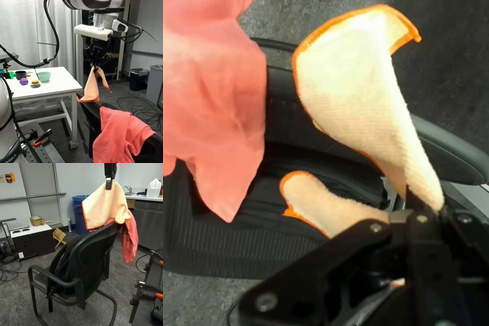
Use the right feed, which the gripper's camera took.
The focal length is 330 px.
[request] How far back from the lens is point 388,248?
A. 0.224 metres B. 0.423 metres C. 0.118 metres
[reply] C
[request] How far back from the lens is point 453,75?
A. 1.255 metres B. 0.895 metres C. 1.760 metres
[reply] A
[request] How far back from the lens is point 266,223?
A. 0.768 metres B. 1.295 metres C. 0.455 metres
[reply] C
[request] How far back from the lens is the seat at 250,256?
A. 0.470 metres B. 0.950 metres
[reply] B
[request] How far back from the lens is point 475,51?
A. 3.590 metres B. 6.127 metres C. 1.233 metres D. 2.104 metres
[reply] C
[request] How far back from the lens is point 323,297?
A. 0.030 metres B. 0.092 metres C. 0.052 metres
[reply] B
